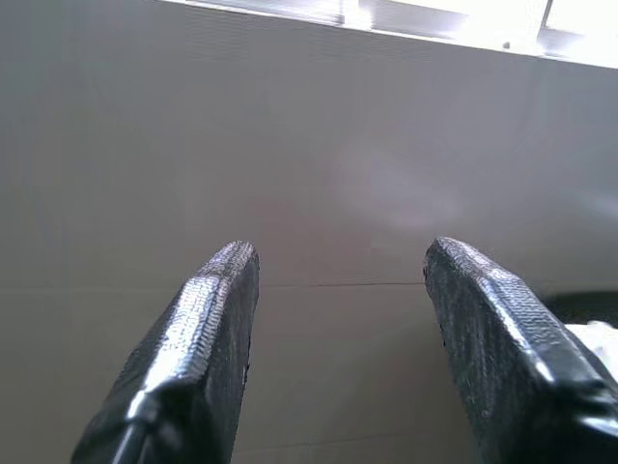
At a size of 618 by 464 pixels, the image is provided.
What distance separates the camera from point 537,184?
1.345 ft

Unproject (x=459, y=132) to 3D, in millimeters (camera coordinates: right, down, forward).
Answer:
(144, -91, 369)

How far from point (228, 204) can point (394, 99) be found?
0.576 ft

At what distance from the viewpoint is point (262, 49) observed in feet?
1.008

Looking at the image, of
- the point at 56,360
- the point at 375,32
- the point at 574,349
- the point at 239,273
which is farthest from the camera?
the point at 56,360

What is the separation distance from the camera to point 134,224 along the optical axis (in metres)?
0.346

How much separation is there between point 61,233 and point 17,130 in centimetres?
8.9

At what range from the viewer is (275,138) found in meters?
0.338

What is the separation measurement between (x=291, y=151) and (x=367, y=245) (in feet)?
0.415

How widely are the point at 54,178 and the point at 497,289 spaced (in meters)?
0.349

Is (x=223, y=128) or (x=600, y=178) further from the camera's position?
(x=600, y=178)

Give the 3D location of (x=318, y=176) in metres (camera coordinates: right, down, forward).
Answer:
(0.009, -0.048, 0.359)

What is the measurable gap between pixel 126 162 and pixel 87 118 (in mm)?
43

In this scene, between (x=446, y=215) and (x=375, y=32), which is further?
(x=446, y=215)

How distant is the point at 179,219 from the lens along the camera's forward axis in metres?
0.351

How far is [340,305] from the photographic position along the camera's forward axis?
1.395 ft

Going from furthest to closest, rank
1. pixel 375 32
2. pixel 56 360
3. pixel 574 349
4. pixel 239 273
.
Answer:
1. pixel 56 360
2. pixel 375 32
3. pixel 239 273
4. pixel 574 349

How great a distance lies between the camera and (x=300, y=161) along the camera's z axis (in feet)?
1.151

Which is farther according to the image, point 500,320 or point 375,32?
point 375,32

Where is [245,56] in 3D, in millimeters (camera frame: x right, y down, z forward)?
(-50, -136, 307)

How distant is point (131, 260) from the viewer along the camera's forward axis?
0.359 metres

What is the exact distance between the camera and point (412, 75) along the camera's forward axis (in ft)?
1.113

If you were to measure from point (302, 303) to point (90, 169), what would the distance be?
0.772 ft
